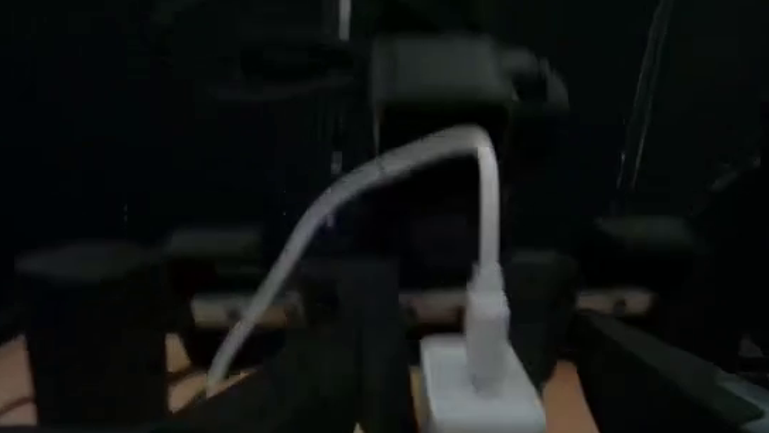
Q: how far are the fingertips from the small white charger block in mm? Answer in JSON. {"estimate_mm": 26}
